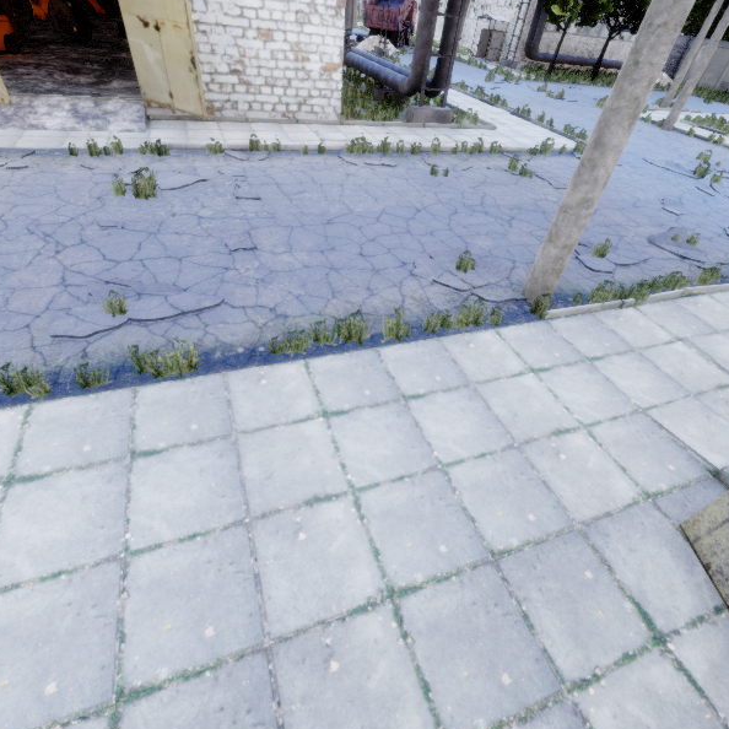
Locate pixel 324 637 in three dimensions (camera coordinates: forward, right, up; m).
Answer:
(2.94, -0.30, -2.08)

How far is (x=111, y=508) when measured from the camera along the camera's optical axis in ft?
11.5

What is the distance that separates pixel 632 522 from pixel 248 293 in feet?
18.7

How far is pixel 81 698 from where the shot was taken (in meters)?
2.57

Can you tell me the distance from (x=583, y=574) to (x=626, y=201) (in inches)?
460

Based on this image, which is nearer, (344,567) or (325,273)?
(344,567)

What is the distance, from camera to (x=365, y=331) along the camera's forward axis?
17.2 ft

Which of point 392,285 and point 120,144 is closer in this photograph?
point 392,285

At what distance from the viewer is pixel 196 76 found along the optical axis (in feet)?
36.4

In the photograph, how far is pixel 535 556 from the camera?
3554 mm

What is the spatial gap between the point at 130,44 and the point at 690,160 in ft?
67.7

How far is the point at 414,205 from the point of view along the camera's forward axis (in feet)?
31.3

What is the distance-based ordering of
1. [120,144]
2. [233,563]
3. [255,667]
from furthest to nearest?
1. [120,144]
2. [233,563]
3. [255,667]

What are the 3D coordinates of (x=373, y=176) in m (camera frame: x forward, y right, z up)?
(10.80, 0.25, 5.12)

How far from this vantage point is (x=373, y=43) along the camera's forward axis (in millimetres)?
34024

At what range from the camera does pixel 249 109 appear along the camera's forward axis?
540 inches

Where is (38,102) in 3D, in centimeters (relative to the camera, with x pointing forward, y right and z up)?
(1157, -940, 755)

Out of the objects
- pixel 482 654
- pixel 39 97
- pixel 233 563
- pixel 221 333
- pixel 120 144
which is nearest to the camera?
pixel 482 654

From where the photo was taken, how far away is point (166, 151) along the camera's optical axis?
1026cm

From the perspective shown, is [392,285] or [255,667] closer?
[255,667]

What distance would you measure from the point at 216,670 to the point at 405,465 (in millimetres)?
2311

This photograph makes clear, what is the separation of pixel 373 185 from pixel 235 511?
9.04 meters

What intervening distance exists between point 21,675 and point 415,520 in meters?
3.07
